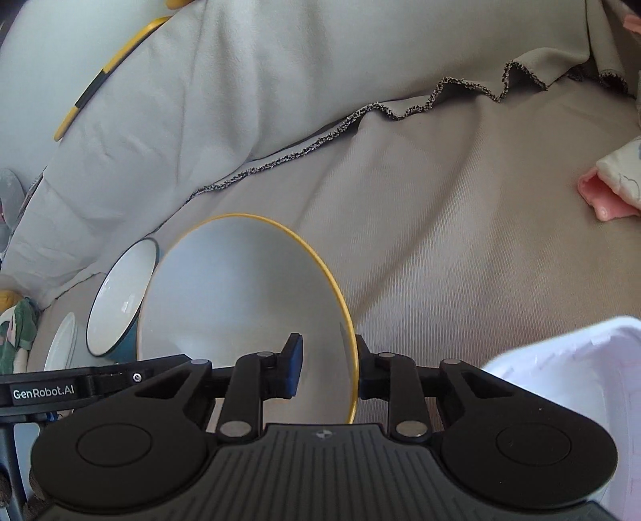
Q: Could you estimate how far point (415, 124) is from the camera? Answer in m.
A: 0.301
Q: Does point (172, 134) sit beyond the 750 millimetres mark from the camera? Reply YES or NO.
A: NO
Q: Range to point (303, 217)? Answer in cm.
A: 28.5
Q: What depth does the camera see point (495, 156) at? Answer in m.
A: 0.213
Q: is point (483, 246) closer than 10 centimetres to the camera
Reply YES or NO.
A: NO
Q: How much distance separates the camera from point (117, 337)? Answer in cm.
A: 27.6
